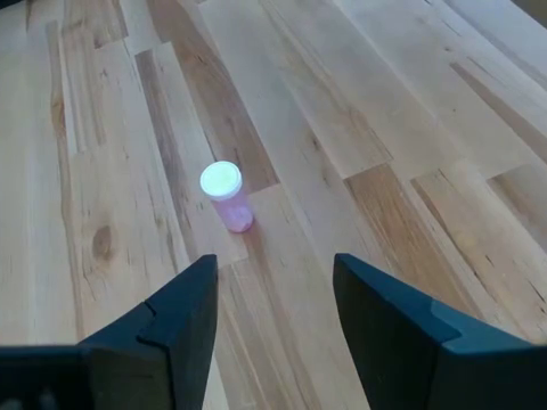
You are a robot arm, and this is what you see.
The pink bottle at (221, 195): still ahead of the fingertips after they advance 30 cm in the direction they face? Yes or no? Answer: no
Q: lateral offset of the pink bottle at (221, 195) from the end effector's fingertips. Measure in centimeters. Answer: left 2.6 cm
